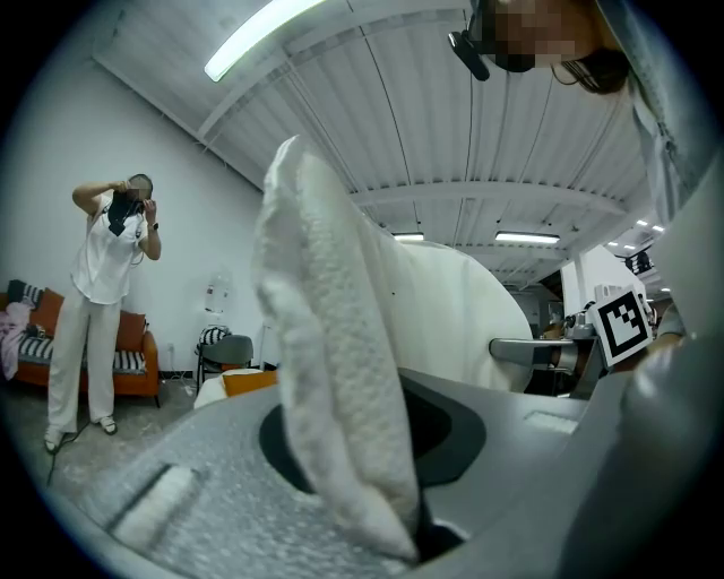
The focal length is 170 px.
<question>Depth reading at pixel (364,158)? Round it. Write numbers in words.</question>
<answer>Six feet.</answer>
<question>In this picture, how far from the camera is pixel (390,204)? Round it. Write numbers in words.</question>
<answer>Eight feet.</answer>
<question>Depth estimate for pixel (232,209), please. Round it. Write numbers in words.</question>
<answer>Six feet.</answer>
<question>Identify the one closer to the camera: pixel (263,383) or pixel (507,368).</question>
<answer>Pixel (507,368).</answer>
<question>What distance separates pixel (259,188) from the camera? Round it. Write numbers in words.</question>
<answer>Seven feet.</answer>
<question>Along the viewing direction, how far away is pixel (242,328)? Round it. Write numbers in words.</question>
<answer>Seven feet.</answer>
